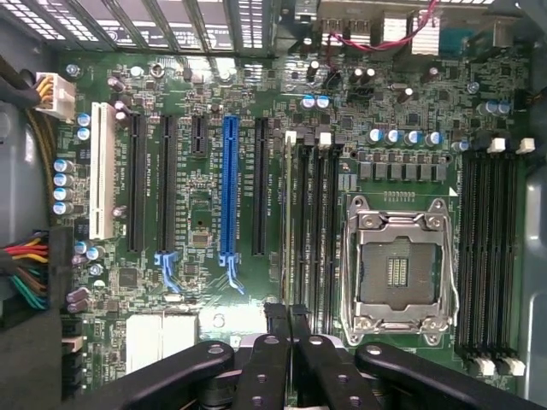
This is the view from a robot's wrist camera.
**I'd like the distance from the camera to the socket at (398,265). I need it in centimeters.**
23.1 cm

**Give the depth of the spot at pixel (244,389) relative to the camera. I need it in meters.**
0.080 m

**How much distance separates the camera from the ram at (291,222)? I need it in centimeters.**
22.8 cm

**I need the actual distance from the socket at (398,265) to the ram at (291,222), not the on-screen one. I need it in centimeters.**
8.0 cm

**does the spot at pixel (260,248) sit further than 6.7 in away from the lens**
yes

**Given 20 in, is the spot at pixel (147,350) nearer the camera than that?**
yes

